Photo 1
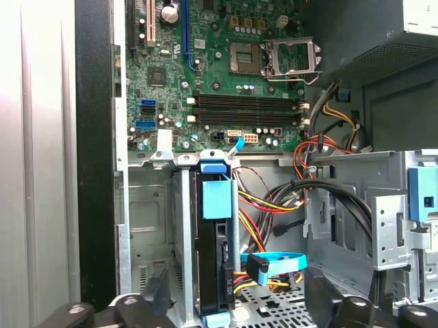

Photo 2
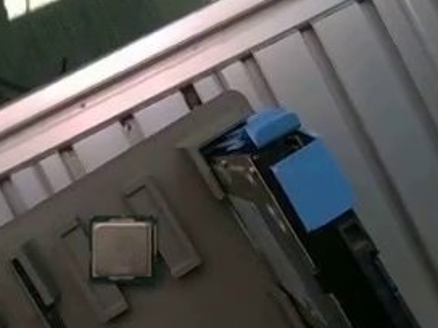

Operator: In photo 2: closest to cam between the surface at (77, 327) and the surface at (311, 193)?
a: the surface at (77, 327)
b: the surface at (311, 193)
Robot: b
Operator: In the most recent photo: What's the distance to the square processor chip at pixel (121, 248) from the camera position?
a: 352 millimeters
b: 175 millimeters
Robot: a
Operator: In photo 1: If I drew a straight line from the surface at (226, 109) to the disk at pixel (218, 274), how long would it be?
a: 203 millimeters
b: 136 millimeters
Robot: a
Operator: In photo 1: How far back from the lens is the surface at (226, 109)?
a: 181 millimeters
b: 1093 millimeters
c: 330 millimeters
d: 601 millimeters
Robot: c
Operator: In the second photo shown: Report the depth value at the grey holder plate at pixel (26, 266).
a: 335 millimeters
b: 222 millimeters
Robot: a
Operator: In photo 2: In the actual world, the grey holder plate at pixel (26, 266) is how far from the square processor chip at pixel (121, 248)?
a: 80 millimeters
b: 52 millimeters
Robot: b
